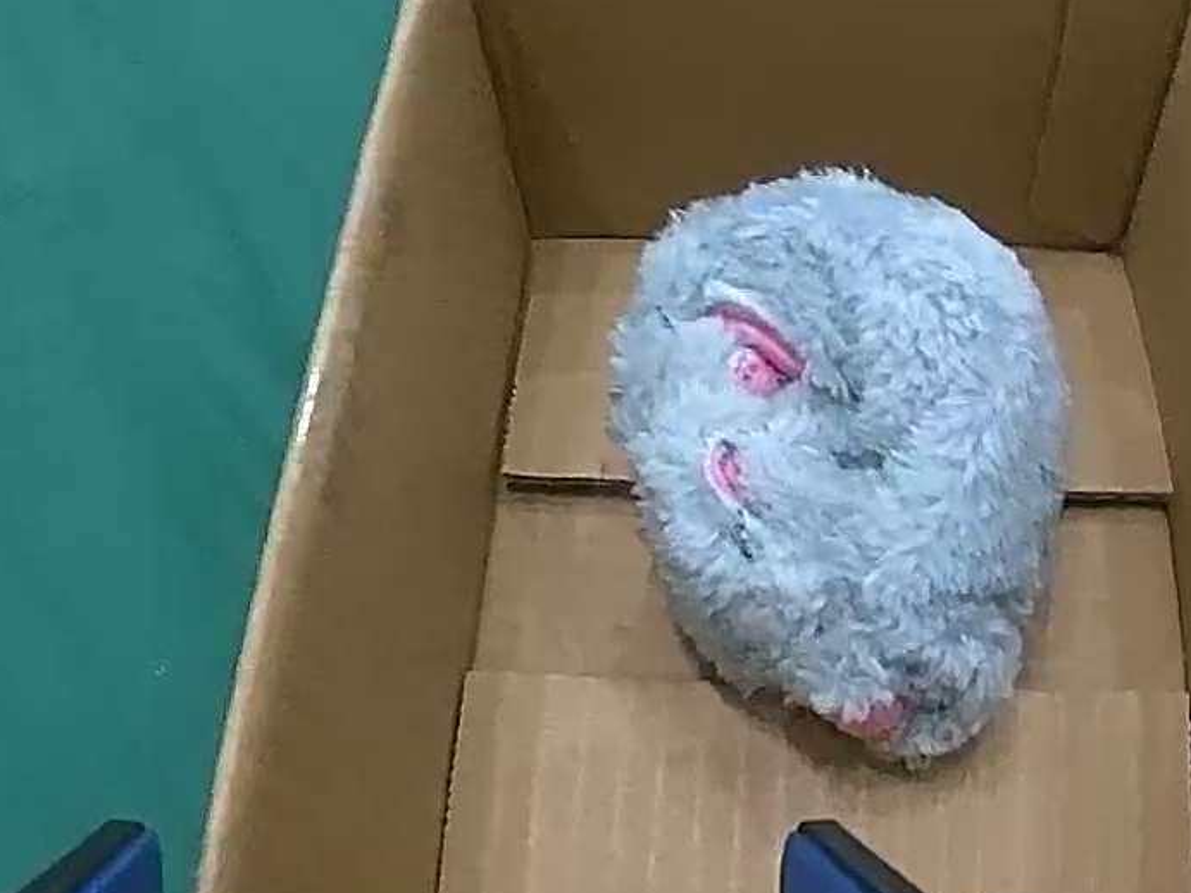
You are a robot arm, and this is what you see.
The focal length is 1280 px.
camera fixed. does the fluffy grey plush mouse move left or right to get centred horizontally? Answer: Left.
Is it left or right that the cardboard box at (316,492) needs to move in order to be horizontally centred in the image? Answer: Right.
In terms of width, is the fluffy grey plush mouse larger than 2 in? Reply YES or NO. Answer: YES.
